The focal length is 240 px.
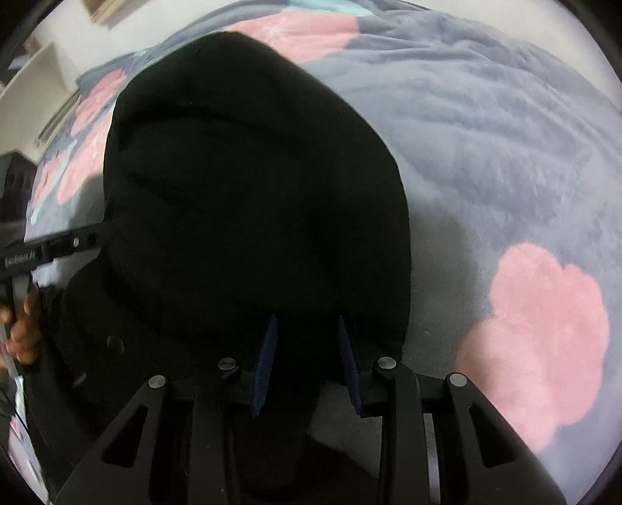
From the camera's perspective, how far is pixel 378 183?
0.373 feet

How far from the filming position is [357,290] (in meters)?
0.112

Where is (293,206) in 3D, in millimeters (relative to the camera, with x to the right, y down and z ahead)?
(-8, -26, 118)

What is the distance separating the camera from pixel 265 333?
3.63 inches

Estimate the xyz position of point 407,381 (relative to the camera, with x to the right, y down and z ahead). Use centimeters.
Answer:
(3.1, 3.9, 6.3)

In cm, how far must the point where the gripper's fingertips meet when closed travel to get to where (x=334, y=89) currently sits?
17.9

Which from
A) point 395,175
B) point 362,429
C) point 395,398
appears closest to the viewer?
point 395,398

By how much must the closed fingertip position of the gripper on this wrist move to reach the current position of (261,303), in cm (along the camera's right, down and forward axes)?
(-2.5, -1.4, -1.5)

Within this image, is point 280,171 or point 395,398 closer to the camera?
point 395,398

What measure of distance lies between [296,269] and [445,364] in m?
0.091

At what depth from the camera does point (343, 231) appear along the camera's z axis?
0.377ft

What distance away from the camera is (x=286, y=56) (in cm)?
19.1

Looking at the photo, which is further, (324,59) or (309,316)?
(324,59)

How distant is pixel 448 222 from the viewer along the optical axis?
0.115 m

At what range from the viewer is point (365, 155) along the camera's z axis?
0.113 meters

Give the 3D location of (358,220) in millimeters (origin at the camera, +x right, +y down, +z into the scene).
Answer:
(24, -18, 114)

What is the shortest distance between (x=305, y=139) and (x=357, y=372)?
11.1 cm

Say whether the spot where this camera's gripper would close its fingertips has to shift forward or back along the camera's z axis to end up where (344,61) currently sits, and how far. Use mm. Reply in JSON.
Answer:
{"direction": "forward", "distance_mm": 44}

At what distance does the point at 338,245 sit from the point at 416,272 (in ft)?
0.138

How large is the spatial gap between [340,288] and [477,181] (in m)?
0.111

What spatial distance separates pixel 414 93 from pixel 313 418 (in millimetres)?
234

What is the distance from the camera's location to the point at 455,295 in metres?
0.104

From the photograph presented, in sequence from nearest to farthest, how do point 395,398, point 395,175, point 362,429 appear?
point 395,398, point 362,429, point 395,175

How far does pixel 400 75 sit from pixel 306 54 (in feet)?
0.350

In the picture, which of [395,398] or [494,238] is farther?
[494,238]

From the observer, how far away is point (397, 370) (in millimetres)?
69

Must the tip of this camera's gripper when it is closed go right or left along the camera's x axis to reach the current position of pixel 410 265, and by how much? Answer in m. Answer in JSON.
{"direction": "right", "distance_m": 0.049}
